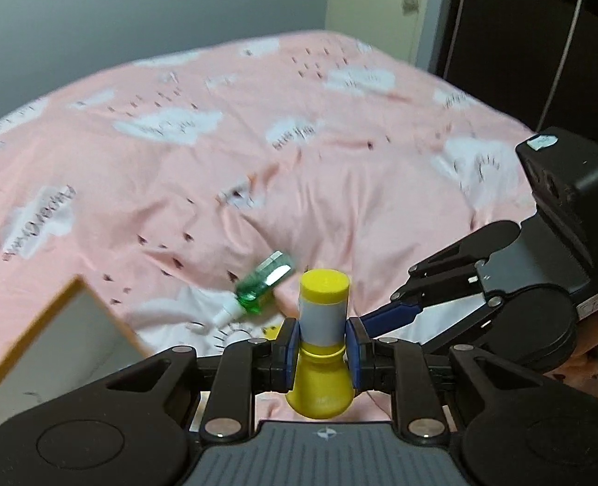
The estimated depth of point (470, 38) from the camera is 1.626 metres.
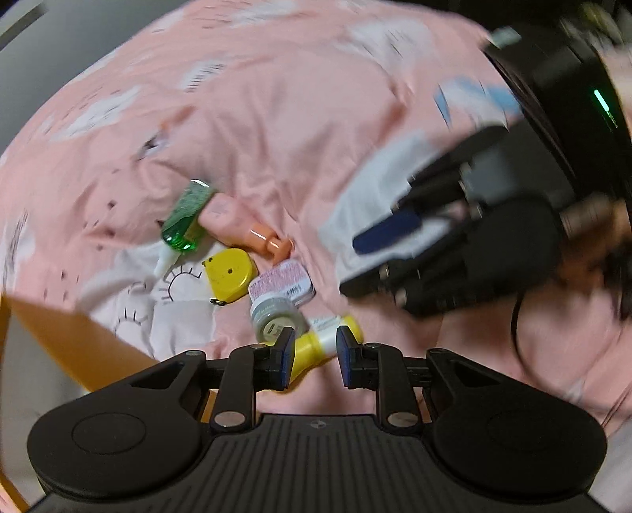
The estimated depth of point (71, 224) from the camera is 0.326 metres.
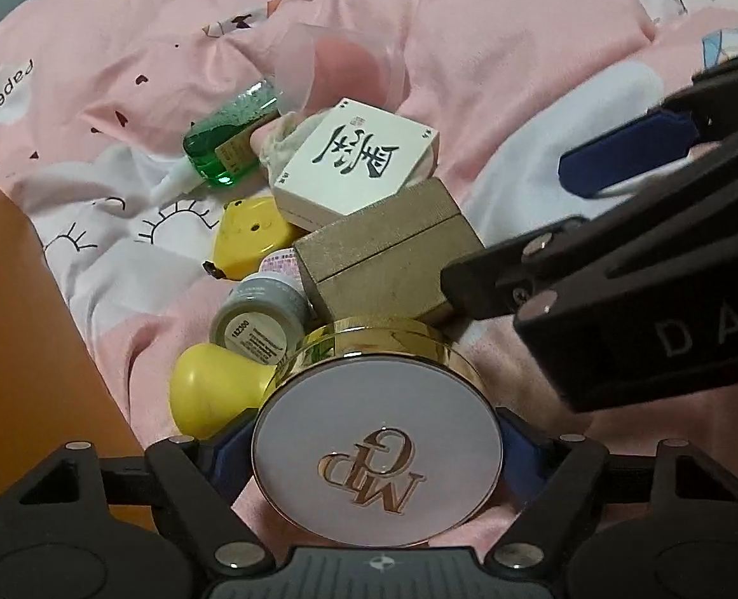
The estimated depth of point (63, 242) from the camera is 0.276 metres.
